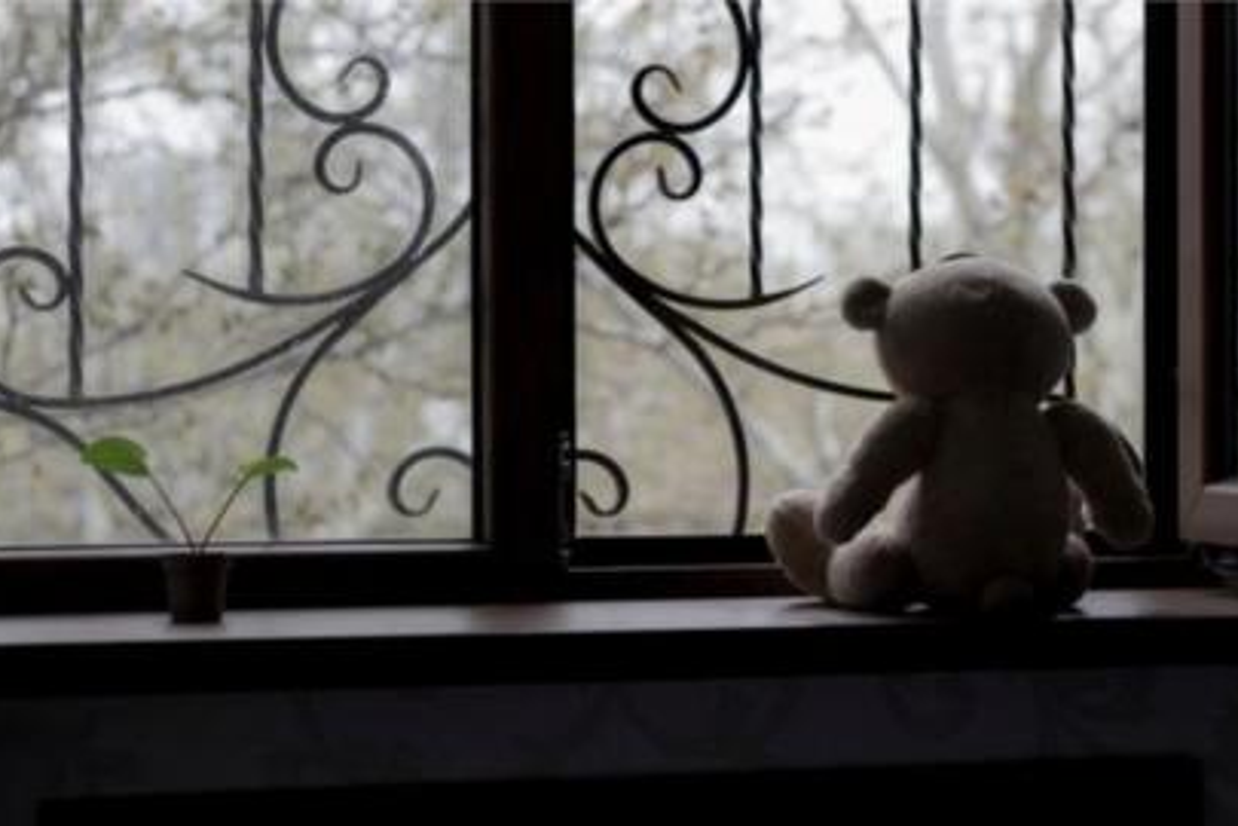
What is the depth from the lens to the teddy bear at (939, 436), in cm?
256.3
